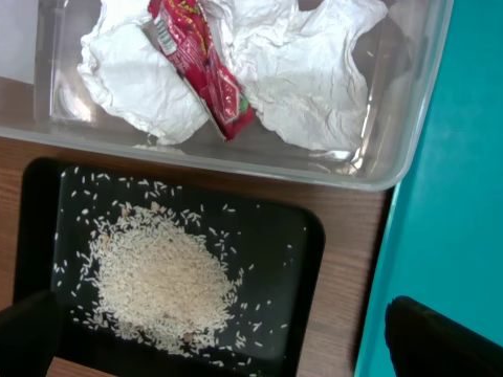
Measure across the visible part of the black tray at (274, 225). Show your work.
Actual span ≈ 27.6 cm
Edge pixels: (18, 254), (309, 311)
Span in the image = √((309 − 18)² + (311 − 254)²) = 297 px
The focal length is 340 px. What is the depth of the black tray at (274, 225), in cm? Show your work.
Distance from the camera = focal length × actual span ÷ span in the image = 340 × 27.6 ÷ 297 = 31.6 cm
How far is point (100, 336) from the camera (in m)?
0.352
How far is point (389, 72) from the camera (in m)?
0.264
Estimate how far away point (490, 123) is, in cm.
25.8
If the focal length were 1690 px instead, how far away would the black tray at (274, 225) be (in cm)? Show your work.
Distance from the camera = focal length × actual span ÷ span in the image = 1690 × 27.6 ÷ 297 = 157.1 cm
